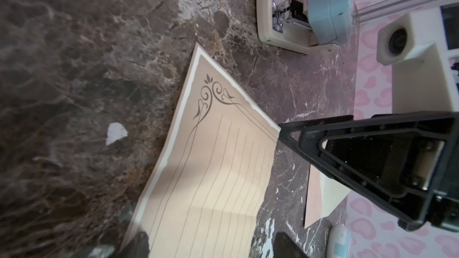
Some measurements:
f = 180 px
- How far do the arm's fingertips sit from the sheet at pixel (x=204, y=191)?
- Approximately 3.4 cm.
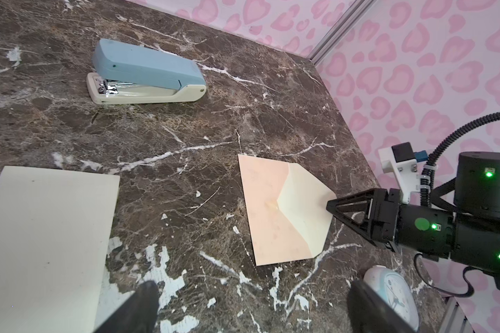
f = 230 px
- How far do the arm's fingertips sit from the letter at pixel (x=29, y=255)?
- Approximately 21.0 cm.
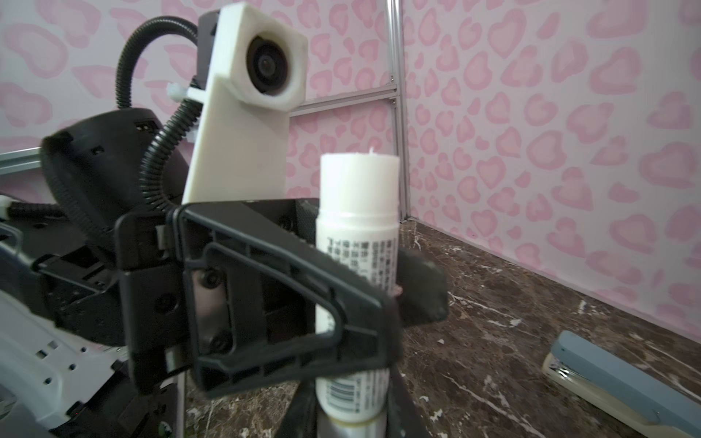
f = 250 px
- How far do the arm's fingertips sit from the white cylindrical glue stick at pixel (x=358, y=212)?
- Approximately 6.0 cm.
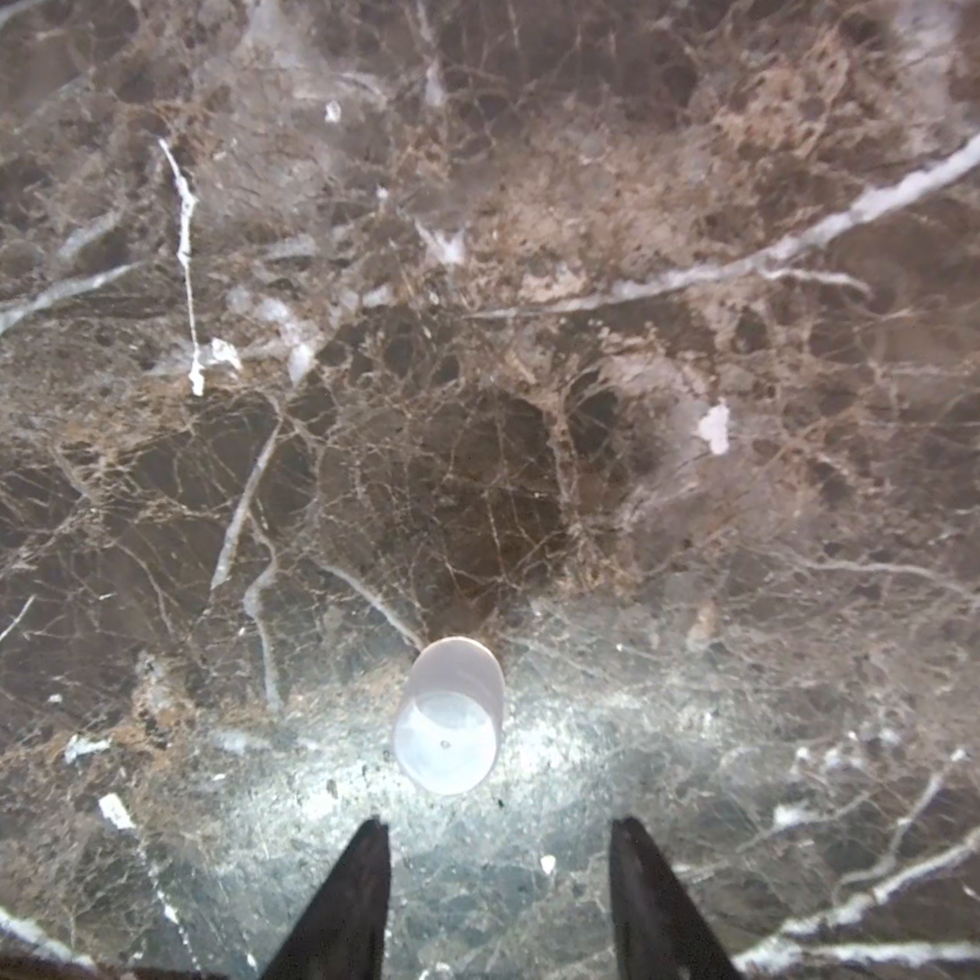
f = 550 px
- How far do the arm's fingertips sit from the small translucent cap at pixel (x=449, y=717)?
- Approximately 2.9 cm.
